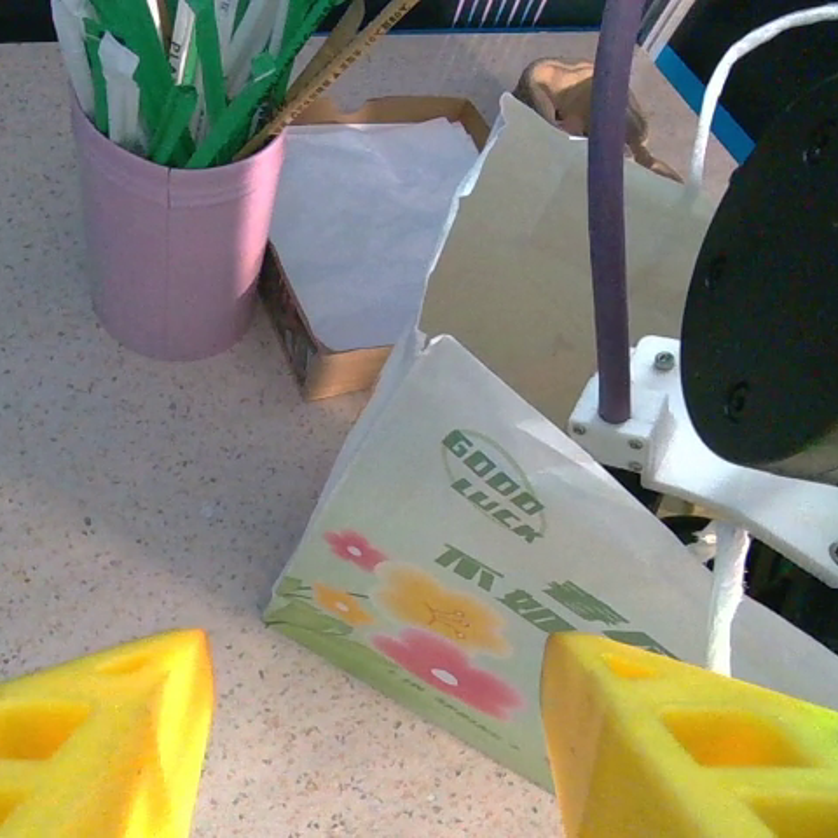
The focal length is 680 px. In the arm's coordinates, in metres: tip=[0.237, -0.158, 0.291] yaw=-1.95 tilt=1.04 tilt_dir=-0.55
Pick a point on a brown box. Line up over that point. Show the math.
Brown box: at (334, 350)
Where the gripper would land: (213, 779)
Offset right in the picture ≈ 0.042 m
Offset up in the picture ≈ 0.242 m
Picture right, in the arm's axes = (cos(yaw), sin(yaw)) = (cos(-1.95), sin(-1.95)) = (-0.370, -0.929)
Picture up, in the arm's axes = (-sin(yaw), cos(yaw)) = (0.929, -0.370)
Move = offset right * picture right + offset up * picture up = 0.042 * (-0.370, -0.929) + 0.242 * (0.929, -0.370) = (0.209, -0.129) m
Target = tip + move = (0.237, -0.158) + (0.209, -0.129) = (0.446, -0.287) m
Length of the move = sqrt(0.209^2 + (-0.129)^2) = 0.246 m
Lined up already (within 0.02 m)? 0.246 >= 0.02, so no
